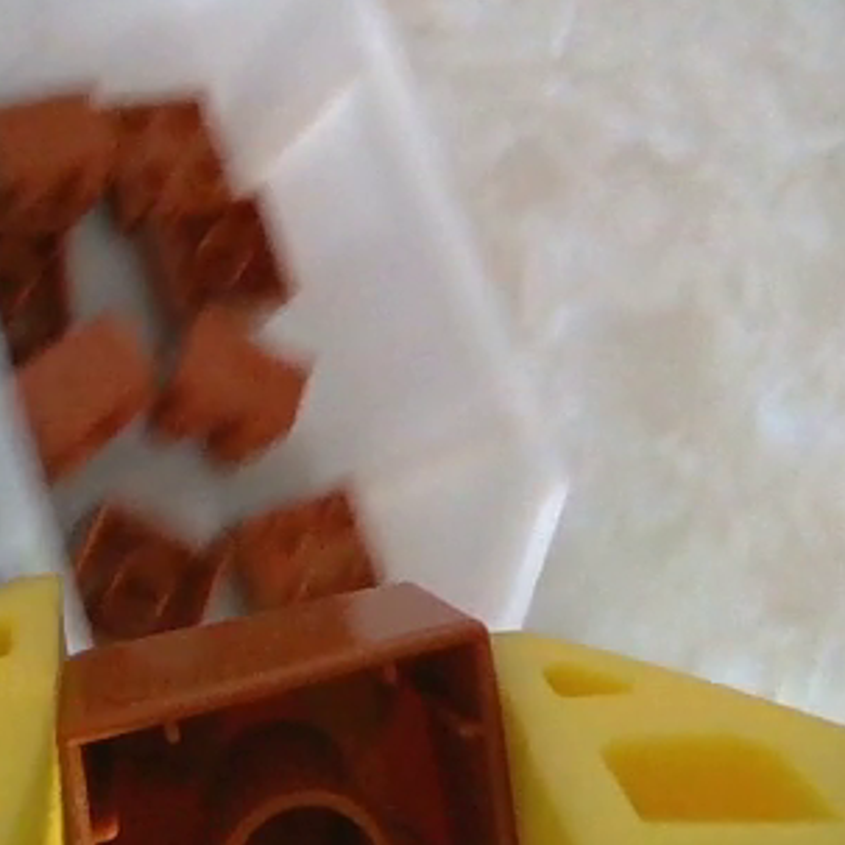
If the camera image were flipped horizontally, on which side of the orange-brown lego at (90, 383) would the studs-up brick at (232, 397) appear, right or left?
left
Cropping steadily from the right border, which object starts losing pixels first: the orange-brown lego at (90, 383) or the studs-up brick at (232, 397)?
the studs-up brick
